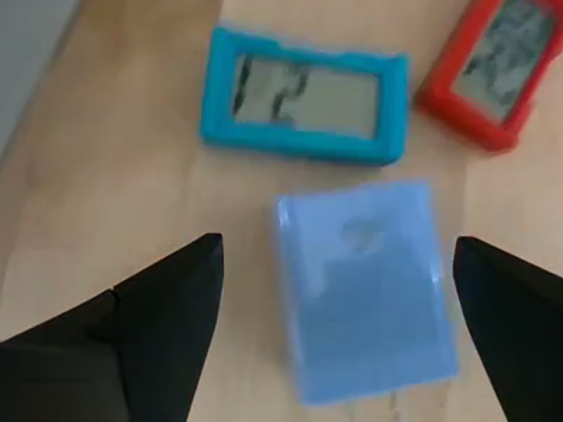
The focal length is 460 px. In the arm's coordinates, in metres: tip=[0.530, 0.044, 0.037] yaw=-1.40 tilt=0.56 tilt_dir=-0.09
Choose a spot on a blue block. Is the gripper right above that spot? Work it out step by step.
Blue block: pixel (370, 336)
Where the gripper would land: (329, 255)
Offset right in the image ~ 0.011 m
Offset up in the image ~ -0.020 m
Image right, in the arm's axes = (cos(yaw), sin(yaw)) = (cos(-1.40), sin(-1.40)) = (0.170, -0.985)
Image up, in the arm's axes = (-sin(yaw), cos(yaw)) = (0.985, 0.170)
Move = offset right * image right + offset up * image up = 0.011 * (0.170, -0.985) + (-0.020) * (0.985, 0.170) = (-0.018, -0.014) m
New position = tip + move = (0.530, 0.044) + (-0.018, -0.014) = (0.512, 0.030) m
Length of the move = sqrt((-0.018)**2 + (-0.014)**2) = 0.023 m
Lined up (within 0.02 m)? 0.023 >= 0.02, so no
